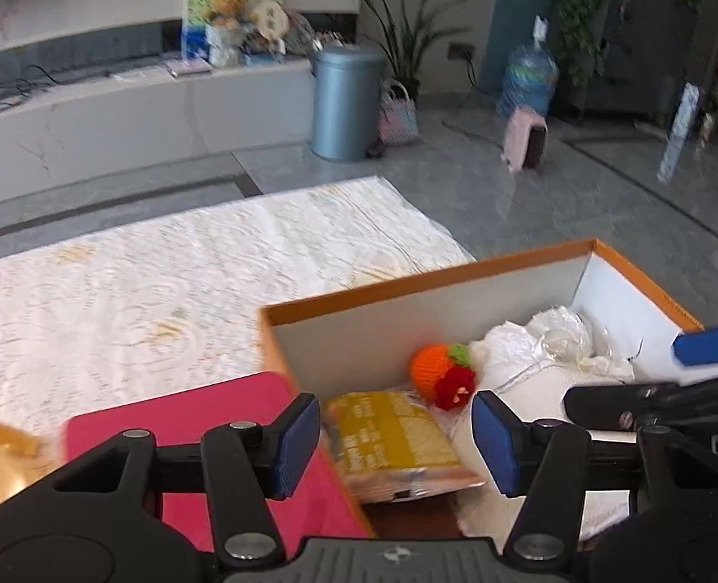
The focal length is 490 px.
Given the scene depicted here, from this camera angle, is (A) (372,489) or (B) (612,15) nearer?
(A) (372,489)

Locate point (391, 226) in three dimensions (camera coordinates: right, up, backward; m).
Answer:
(0.039, 0.078, -0.590)

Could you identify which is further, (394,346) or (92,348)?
(92,348)

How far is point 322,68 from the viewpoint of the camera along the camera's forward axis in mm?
1568

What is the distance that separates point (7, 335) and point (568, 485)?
18.98 inches

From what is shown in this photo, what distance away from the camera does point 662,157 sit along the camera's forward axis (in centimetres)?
232.8

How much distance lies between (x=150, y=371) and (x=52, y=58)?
5.423 ft

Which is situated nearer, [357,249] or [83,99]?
[357,249]

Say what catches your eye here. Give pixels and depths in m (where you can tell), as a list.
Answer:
- yellow packet (395,439): 0.283 m
- orange-rimmed white box (428,295): 0.330 m
- white lace cloth (131,275)

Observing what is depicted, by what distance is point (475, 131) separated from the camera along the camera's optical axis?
7.035 feet

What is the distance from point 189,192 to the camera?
146.8cm

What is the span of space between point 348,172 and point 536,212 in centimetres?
65.7

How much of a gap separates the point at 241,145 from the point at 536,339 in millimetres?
1581

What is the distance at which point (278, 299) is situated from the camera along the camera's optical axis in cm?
45.9

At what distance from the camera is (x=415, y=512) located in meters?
0.272

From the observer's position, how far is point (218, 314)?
0.436 metres

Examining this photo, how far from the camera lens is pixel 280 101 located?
168.1cm

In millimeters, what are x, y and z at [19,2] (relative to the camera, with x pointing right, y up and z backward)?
(-1199, 979, -1174)
